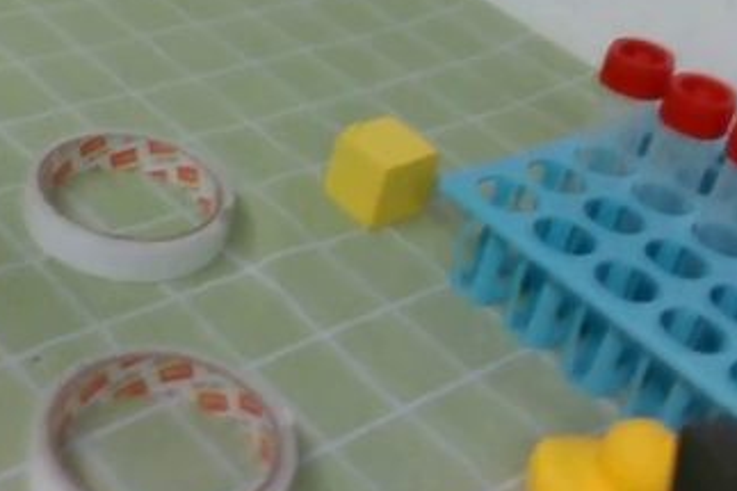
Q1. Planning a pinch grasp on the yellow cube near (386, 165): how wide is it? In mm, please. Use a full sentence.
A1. The real width of the yellow cube near (386, 165) is roughly 54 mm.

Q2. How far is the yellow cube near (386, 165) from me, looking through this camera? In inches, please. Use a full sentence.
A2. The yellow cube near (386, 165) lies at roughly 25.2 in from the camera.

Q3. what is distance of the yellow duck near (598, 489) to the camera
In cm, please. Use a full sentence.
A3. The distance between the lens and the yellow duck near (598, 489) is 49.9 cm.

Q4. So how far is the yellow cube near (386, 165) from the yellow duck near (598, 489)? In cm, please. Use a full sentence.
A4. In the real scene, the yellow cube near (386, 165) and the yellow duck near (598, 489) are separated by 19.0 cm, point to point.

